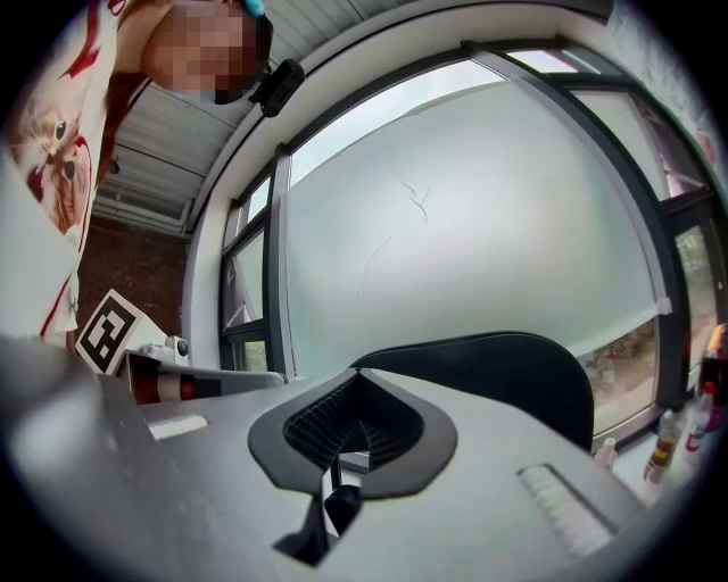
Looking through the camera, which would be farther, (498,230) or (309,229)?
(309,229)

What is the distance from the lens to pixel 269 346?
0.752 metres

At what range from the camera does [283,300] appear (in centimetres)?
86.0

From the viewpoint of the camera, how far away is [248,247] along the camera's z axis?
1282mm

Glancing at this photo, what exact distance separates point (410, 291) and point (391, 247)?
174 mm

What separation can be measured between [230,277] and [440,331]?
1691 millimetres

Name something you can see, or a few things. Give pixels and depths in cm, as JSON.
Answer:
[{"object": "backrest", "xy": [501, 374], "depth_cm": 17.3}]

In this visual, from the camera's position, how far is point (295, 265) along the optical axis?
880 millimetres

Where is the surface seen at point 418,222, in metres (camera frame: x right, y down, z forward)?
(0.197, -0.225, 0.566)

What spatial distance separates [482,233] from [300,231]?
0.842 m

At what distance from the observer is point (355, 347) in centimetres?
63.4

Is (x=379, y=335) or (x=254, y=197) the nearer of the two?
(x=379, y=335)

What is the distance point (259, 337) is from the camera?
0.884 meters

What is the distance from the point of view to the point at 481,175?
1.499ft

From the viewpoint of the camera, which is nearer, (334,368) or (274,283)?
(334,368)

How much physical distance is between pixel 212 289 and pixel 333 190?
4.429 ft

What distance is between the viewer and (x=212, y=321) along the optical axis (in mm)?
1180

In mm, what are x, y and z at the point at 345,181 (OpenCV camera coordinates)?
(-80, -519, 771)
